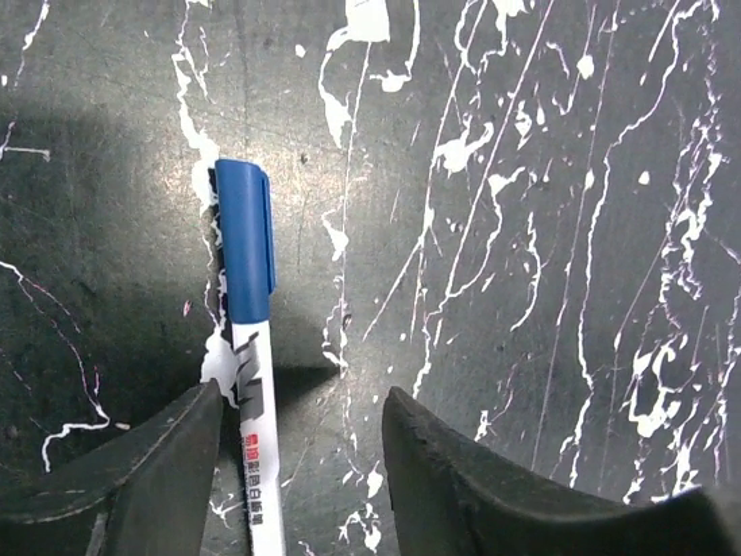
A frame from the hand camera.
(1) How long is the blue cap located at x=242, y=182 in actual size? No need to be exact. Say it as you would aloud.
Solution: Four centimetres
